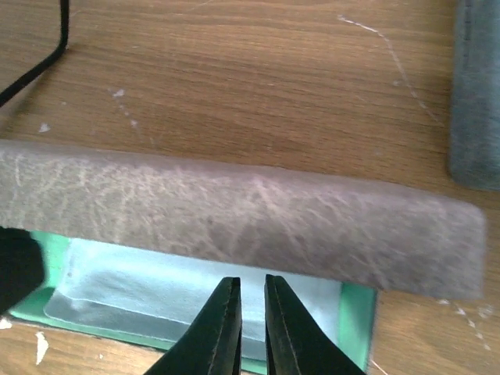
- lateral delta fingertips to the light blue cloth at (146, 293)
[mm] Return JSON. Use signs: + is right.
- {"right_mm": -46}
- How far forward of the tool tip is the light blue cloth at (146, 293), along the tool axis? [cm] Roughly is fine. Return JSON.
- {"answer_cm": 3}
